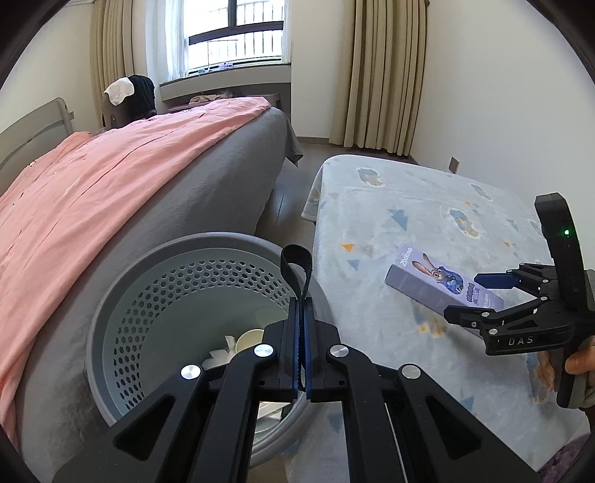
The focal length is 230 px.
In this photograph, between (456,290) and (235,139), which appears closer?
(456,290)

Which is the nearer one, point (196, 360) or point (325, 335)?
point (325, 335)

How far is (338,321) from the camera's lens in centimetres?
21.2

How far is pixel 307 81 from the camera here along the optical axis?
149.3 cm

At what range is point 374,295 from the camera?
234 millimetres

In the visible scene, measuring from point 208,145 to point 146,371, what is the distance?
19.33 inches

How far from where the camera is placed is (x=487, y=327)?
12.3 cm

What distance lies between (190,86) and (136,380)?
2516 millimetres

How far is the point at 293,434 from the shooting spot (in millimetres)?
124

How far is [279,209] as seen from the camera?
115.7 centimetres

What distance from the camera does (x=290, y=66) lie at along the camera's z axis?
150.5 cm

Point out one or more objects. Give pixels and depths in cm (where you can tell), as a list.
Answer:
- basket (178, 293): 29.7 cm
- box (427, 282): 20.7 cm
- paper cup (249, 340)

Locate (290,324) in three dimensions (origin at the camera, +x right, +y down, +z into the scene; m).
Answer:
(-0.004, 0.032, 0.100)

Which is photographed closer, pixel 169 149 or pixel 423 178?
pixel 169 149

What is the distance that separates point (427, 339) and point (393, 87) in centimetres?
189.6

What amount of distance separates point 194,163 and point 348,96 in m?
1.575

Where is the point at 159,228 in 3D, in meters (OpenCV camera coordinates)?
(-0.213, -0.039, 0.303)

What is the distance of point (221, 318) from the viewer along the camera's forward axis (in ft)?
1.161
